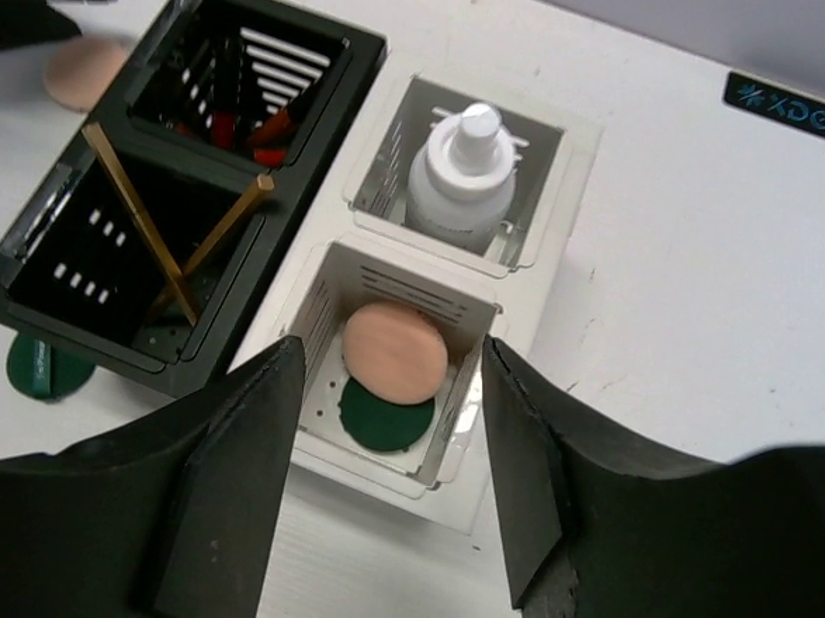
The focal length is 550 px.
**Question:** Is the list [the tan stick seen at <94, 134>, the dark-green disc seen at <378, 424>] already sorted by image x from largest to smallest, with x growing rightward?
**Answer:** no

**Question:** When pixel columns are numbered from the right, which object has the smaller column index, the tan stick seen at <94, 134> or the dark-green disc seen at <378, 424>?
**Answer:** the dark-green disc

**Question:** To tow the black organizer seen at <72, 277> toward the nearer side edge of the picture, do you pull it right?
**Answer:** no

